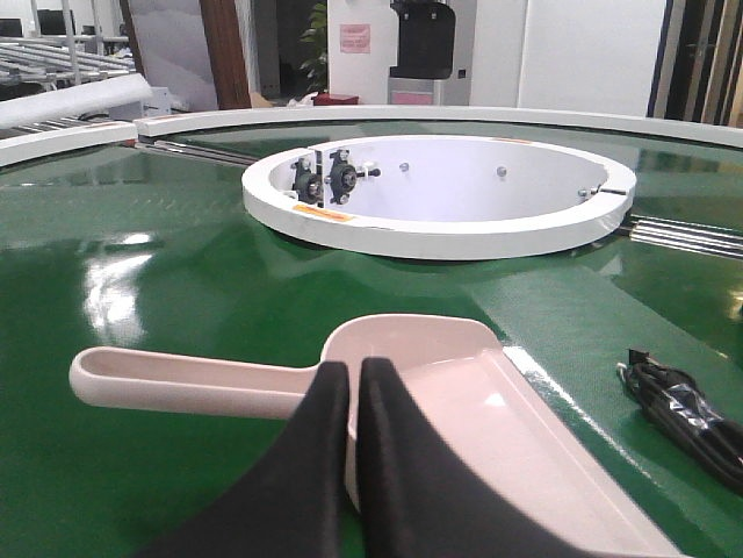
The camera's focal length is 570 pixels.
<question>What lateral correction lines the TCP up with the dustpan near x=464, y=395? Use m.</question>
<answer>0.081 right</answer>
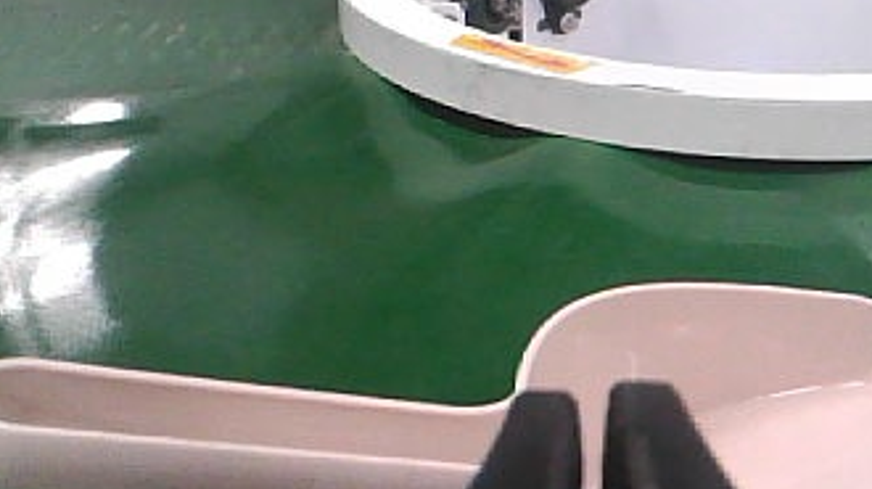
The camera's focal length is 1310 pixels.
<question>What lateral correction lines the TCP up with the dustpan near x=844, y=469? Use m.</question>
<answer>0.081 right</answer>
